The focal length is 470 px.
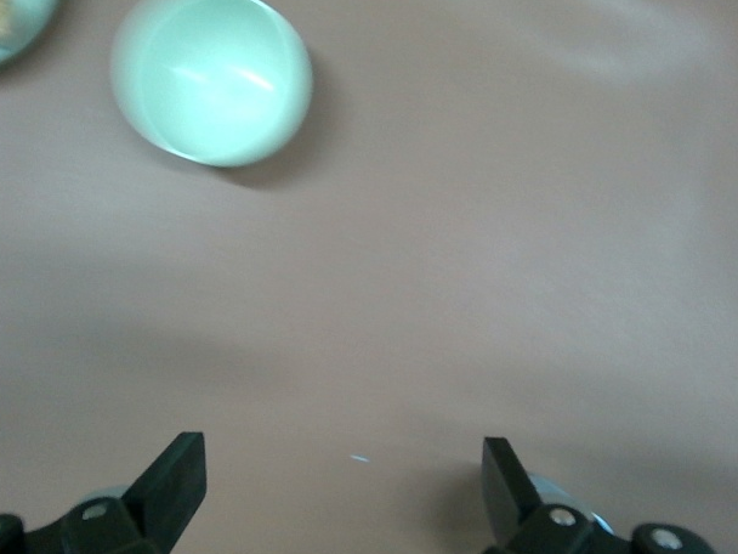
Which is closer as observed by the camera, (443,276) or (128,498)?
(128,498)

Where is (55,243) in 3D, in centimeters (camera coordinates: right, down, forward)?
(-27.7, -2.9, 41.5)

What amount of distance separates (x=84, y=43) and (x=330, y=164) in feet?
0.79

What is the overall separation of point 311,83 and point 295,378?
26.1cm

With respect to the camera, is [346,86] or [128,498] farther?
[346,86]

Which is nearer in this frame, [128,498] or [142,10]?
[128,498]

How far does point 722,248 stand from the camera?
423 mm

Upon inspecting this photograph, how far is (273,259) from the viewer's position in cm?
41.7

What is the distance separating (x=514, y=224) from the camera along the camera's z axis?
420 millimetres

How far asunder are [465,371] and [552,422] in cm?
9.3

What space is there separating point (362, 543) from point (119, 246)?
343 mm

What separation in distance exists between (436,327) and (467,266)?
61 millimetres

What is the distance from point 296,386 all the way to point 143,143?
25.4 cm

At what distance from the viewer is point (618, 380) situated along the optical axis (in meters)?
0.42

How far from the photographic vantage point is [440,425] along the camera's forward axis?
0.42 m

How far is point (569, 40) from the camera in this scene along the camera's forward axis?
421 mm

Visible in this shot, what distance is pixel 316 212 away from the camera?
0.42m

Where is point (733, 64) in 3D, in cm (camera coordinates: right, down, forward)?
(33.1, -19.2, 42.3)

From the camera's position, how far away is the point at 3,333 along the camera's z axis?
414mm

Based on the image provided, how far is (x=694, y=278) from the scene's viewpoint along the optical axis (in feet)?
1.39

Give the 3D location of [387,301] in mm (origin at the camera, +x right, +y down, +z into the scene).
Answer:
(17, 22, 419)
